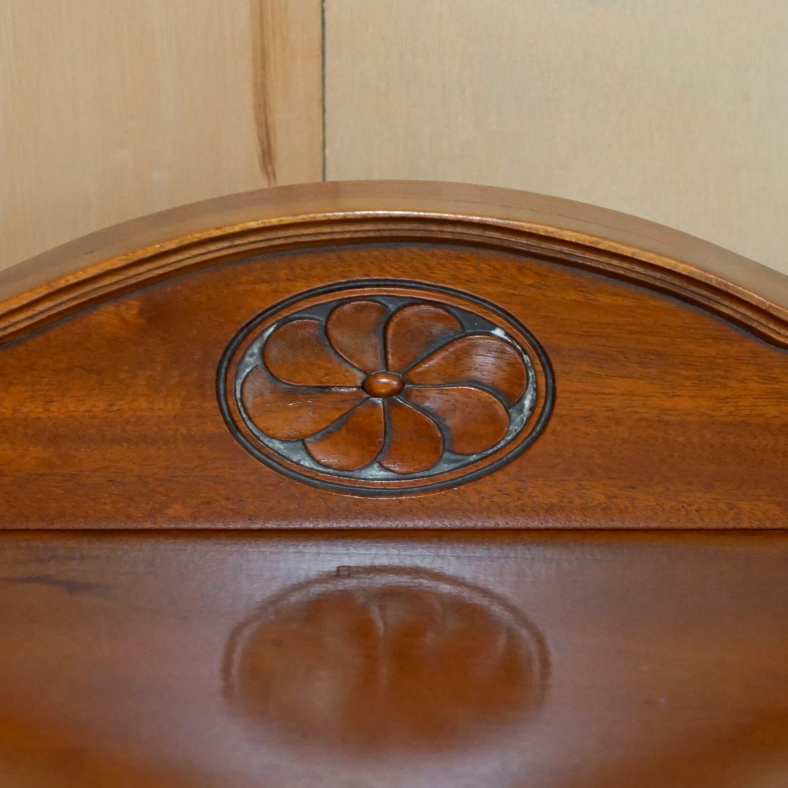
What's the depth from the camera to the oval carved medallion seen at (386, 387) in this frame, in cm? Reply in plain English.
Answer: The oval carved medallion seen at (386, 387) has a depth from the camera of 59.0 centimetres.
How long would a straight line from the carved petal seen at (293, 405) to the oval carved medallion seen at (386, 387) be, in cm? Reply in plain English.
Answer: Measured point to point, the carved petal seen at (293, 405) and the oval carved medallion seen at (386, 387) are 3.5 centimetres apart.
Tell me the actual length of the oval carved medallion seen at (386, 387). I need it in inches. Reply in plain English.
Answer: In the real world, the longest dimension of the oval carved medallion seen at (386, 387) is about 4.7 inches.
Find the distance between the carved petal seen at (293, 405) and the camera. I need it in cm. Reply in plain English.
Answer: From where the picture was taken, the carved petal seen at (293, 405) is about 59.6 centimetres away.
